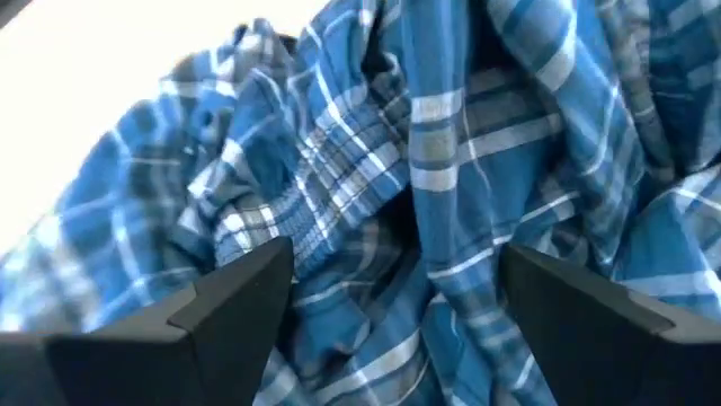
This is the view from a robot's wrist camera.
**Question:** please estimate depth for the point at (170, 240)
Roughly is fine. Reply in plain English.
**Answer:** The distance from the camera to the point at (170, 240) is 11 centimeters.

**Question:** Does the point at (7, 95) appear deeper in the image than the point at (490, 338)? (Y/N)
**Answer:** Y

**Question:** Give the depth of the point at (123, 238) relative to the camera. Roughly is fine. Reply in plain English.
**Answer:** The point at (123, 238) has a depth from the camera of 10 centimeters.

